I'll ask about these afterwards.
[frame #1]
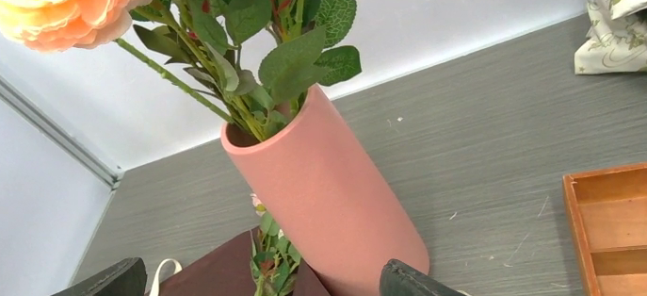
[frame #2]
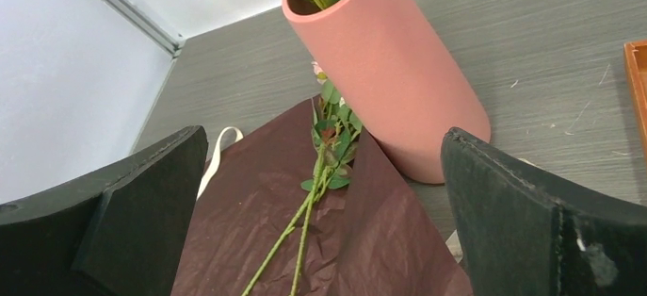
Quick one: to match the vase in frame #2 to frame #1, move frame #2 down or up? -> down
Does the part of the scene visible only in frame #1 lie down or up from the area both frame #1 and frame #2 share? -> up
